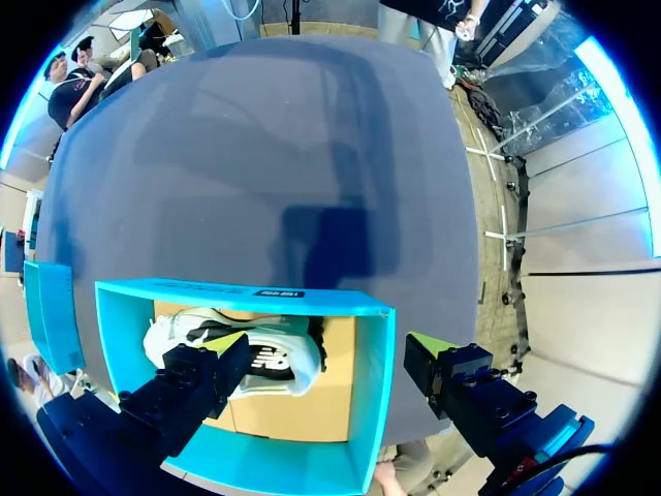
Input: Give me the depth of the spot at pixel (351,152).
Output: 33.9 cm
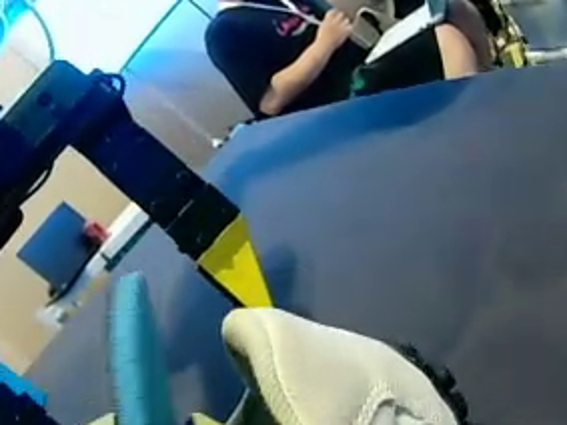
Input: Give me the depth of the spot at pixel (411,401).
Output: 9.9 cm
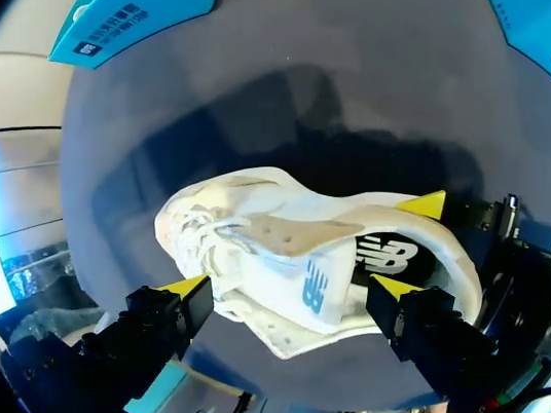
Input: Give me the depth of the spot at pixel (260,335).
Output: 11.6 cm
